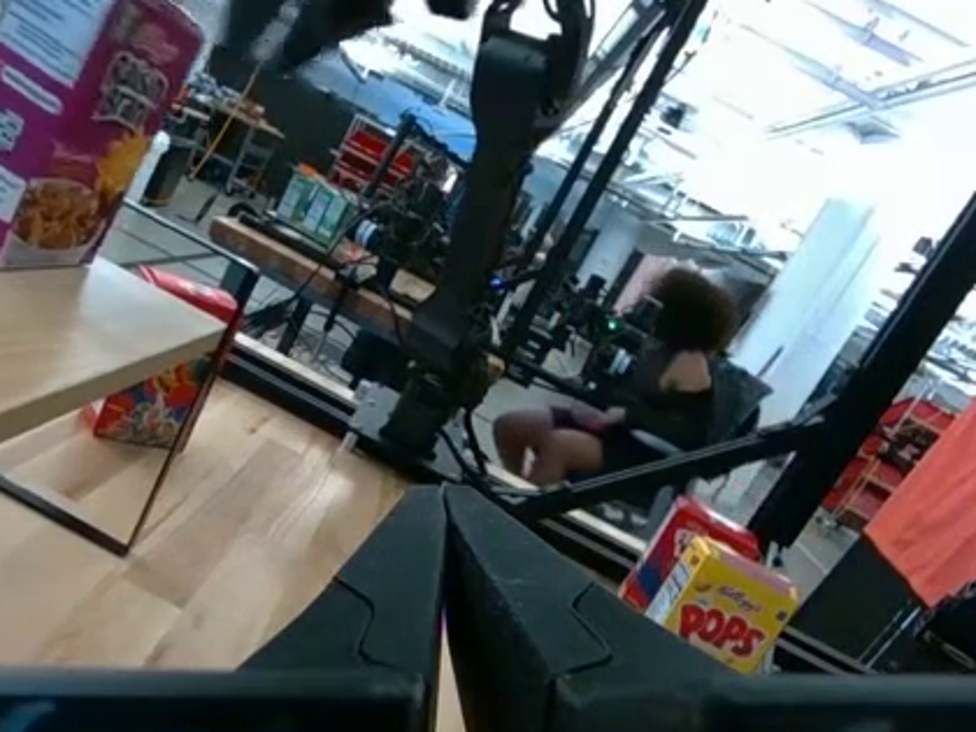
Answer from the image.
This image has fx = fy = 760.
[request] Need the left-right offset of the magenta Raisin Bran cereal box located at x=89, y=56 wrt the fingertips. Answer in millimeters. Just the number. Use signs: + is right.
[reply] -123
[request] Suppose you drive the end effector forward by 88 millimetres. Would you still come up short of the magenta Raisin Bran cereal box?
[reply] yep
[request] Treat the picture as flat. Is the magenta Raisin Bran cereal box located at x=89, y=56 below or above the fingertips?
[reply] above
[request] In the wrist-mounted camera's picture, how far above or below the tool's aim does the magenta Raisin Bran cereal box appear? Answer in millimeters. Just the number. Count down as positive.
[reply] -79
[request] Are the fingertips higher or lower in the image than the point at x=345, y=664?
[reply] higher
